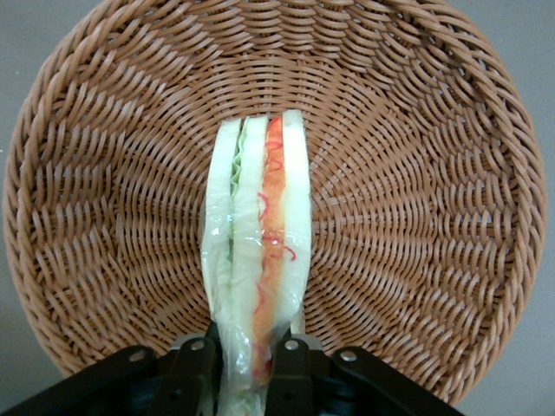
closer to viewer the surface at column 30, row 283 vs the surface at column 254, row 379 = The surface at column 254, row 379.
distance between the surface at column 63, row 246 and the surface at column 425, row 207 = 0.23 meters.
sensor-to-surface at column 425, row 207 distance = 0.22 meters.
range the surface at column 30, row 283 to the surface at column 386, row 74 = 0.24 meters.
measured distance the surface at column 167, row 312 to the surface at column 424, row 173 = 0.20 meters.
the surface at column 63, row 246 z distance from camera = 0.20 meters.
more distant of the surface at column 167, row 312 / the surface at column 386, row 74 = The surface at column 167, row 312.
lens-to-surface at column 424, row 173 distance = 0.22 meters.
